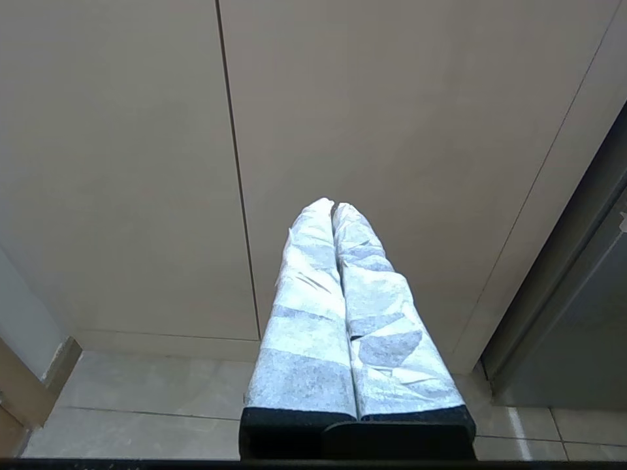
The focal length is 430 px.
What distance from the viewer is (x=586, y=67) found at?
53.5cm

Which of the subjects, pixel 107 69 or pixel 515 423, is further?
pixel 515 423

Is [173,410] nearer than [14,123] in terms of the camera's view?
No

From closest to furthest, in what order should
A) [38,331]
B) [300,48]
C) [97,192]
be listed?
[300,48] < [97,192] < [38,331]

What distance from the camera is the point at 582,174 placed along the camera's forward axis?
648 millimetres

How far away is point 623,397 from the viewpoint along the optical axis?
97.0 centimetres

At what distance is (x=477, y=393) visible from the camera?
104.8 centimetres

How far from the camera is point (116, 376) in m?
1.04

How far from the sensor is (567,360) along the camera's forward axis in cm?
85.7

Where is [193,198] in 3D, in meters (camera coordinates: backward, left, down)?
(-0.694, 0.198, -0.061)

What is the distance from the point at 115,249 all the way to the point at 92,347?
0.42 metres

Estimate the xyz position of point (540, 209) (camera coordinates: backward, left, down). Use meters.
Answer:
(-0.697, -0.358, -0.041)

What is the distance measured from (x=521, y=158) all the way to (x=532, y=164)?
0.066 feet

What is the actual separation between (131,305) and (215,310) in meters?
0.18

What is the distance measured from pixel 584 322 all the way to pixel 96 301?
95.5 cm

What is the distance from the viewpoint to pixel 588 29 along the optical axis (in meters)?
0.50

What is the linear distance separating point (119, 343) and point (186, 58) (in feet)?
2.56

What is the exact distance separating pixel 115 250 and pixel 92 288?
0.15m

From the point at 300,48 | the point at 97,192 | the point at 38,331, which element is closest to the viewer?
the point at 300,48

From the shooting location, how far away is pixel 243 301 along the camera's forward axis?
0.90 meters

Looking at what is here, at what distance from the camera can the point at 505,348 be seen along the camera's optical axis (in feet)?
3.05

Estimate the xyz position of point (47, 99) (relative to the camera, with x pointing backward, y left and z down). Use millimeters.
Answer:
(-568, 365, -185)
